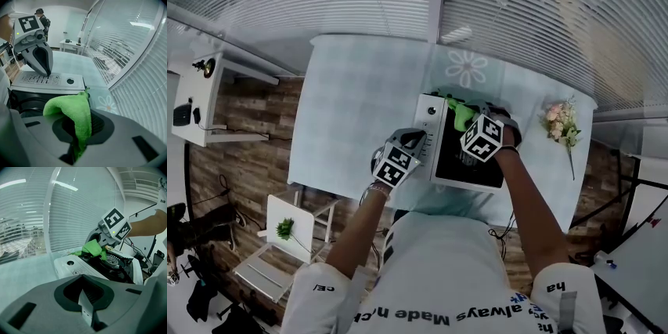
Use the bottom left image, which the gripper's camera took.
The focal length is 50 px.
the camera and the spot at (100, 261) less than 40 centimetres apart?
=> Yes
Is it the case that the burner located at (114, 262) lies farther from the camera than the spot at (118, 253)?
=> No
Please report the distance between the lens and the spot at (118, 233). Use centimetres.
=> About 11.8 centimetres
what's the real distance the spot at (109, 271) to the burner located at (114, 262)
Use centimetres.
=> About 7.2 centimetres
